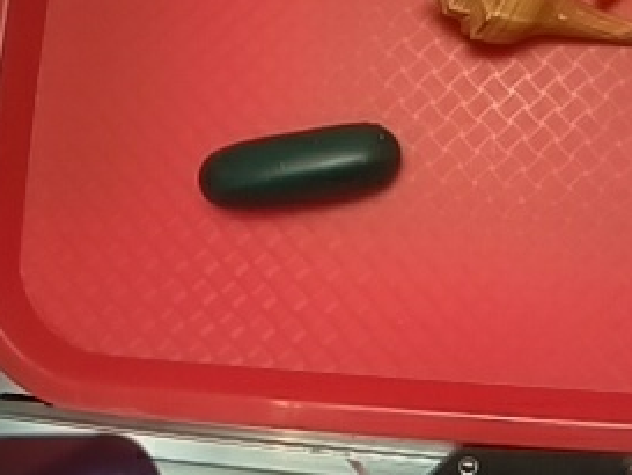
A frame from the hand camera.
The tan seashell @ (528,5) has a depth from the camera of 271 mm.
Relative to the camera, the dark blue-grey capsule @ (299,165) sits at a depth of 284 mm.
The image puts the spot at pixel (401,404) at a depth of 276 mm.
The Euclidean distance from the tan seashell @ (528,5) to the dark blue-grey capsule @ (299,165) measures 103 mm.
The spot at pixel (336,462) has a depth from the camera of 292 mm.
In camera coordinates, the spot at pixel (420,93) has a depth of 293 mm.
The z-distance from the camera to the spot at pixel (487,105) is 288 mm.
